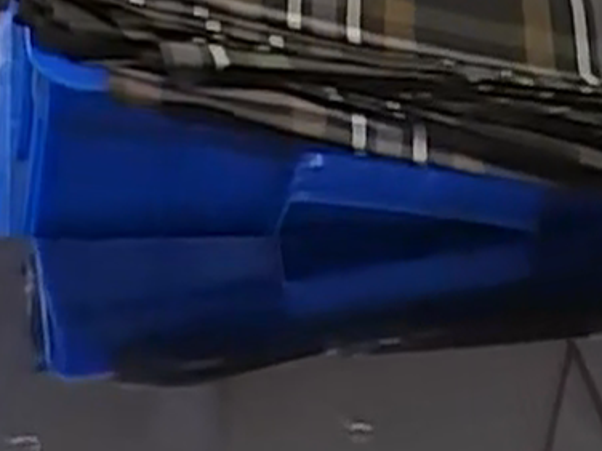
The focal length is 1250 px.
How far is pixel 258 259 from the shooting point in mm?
560

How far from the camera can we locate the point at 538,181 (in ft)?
1.737

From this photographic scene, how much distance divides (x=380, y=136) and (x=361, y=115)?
1.2 centimetres

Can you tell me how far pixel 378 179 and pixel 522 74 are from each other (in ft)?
0.261

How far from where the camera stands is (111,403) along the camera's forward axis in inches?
23.70

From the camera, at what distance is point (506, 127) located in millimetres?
523

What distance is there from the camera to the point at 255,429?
23.82 inches

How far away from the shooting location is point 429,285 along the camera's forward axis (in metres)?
0.573

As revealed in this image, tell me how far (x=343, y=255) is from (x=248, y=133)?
8.0 centimetres

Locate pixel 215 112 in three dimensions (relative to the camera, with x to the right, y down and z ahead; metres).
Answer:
(-0.035, -0.046, 0.508)

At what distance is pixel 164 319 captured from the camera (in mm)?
586

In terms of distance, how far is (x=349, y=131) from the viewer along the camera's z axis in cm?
51.4

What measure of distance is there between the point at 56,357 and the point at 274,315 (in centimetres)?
10.3

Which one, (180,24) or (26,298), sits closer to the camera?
(180,24)

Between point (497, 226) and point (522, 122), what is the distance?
54 mm

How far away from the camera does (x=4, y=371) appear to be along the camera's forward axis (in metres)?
0.601

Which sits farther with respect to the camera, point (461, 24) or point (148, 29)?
point (461, 24)

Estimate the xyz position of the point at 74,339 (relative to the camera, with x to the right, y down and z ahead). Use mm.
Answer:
(-106, 53, 592)

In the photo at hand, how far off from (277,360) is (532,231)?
0.433ft

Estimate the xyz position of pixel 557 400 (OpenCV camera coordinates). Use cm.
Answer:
(12.3, 8.4, 59.2)

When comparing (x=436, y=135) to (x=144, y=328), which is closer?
(x=436, y=135)
